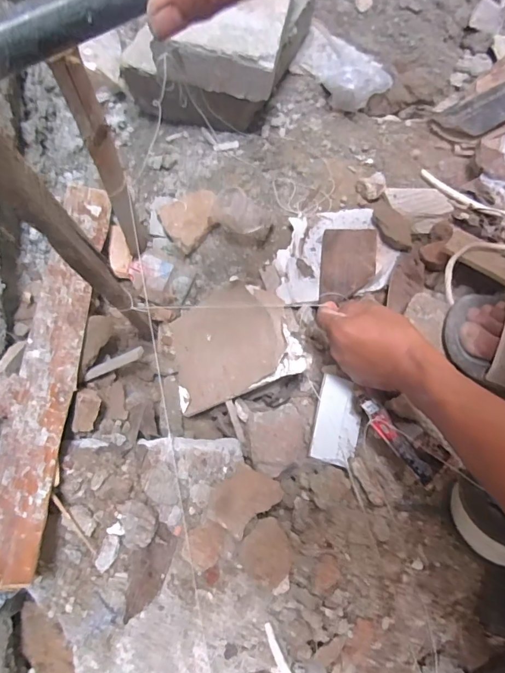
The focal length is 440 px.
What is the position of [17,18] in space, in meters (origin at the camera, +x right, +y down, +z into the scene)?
(-0.096, -0.129, 0.169)

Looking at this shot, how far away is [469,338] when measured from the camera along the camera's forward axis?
18.95 inches

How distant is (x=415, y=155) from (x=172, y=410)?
55.9 centimetres

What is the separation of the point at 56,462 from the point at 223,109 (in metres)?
0.549

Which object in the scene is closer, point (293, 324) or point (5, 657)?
point (5, 657)

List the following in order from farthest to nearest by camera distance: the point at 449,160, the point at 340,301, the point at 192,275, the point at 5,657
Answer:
1. the point at 449,160
2. the point at 192,275
3. the point at 340,301
4. the point at 5,657

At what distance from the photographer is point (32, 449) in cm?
41.7

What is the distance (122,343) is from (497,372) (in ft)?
1.477

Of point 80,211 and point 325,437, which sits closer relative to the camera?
point 325,437

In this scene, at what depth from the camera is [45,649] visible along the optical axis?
46.9 centimetres

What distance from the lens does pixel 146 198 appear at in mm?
680

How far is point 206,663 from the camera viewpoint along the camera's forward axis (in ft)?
1.397

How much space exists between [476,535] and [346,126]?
63.3 cm

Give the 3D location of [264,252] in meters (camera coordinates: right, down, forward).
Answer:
(0.017, -0.123, 0.634)

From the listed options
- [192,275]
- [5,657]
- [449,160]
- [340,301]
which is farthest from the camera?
[449,160]

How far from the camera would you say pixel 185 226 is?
24.57 inches

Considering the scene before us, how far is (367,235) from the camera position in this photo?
60.4 cm

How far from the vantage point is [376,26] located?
82.5 centimetres

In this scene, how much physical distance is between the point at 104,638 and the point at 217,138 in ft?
2.215

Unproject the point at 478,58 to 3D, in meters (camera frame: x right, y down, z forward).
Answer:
(0.436, -0.536, 0.832)

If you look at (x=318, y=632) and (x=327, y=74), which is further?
(x=327, y=74)

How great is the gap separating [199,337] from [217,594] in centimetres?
27.6

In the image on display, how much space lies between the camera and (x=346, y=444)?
0.460 m
